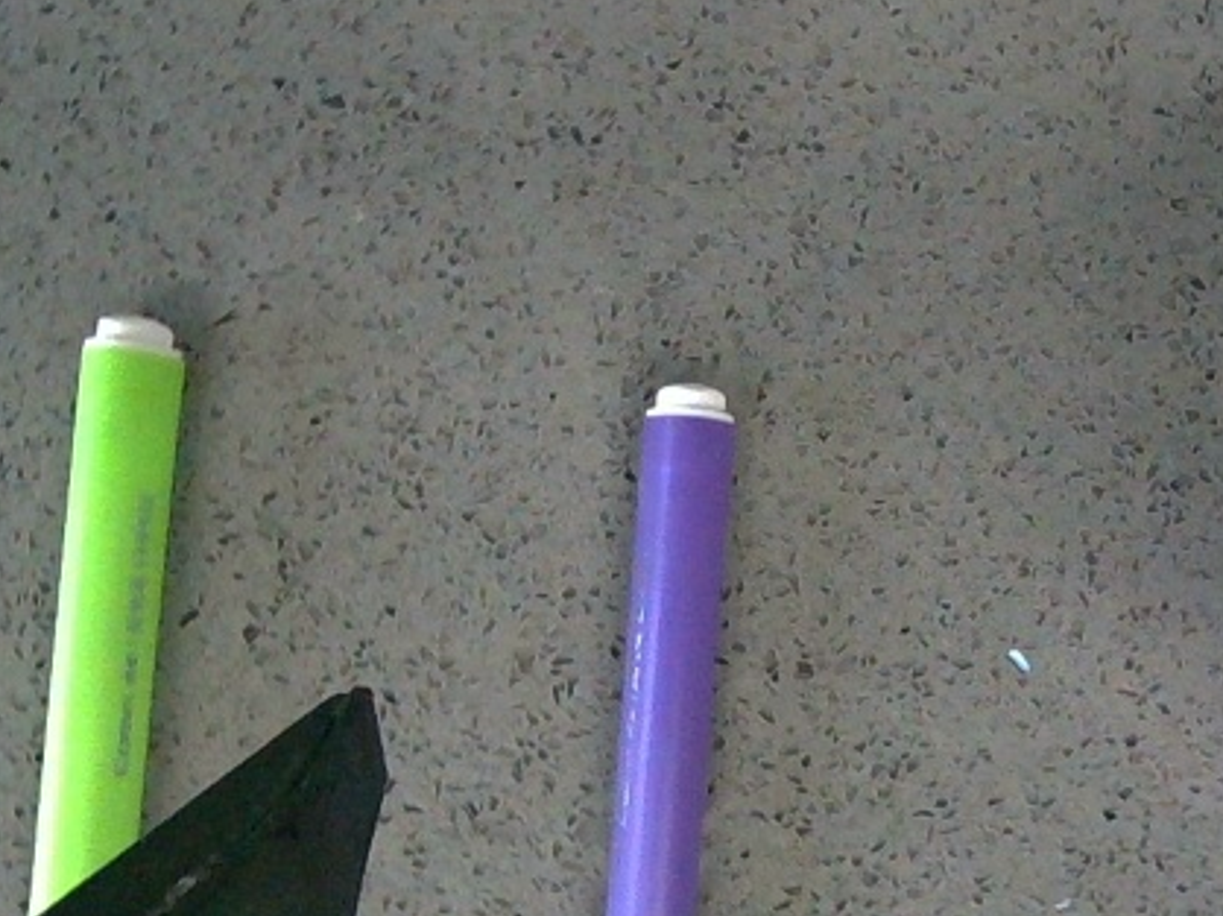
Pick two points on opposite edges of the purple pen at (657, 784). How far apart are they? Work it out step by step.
Real size ≈ 1.6 cm
Edges: (617, 781), (707, 788)
Size in the image = √((707 − 617)² + (788 − 781)²) = 90 px
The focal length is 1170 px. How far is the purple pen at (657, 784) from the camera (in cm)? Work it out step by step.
Distance = focal length × real size / size in the image = 1170 × 1.6 / 90 = 20.8 cm
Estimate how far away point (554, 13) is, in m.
0.215
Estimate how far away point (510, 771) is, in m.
0.208
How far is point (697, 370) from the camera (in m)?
0.214
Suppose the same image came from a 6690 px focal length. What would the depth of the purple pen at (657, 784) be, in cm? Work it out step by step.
Distance = focal length × real size / size in the image = 6690 × 1.6 / 90 = 118.9 cm
